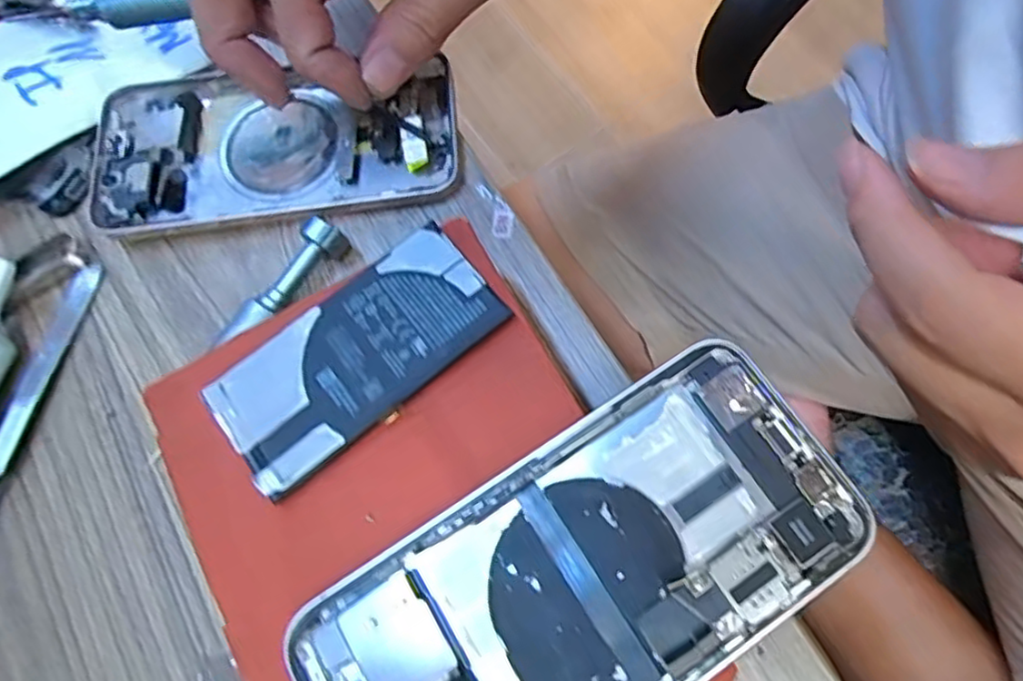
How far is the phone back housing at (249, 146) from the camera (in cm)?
27.3
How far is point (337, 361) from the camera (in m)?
0.20
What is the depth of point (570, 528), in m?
0.17
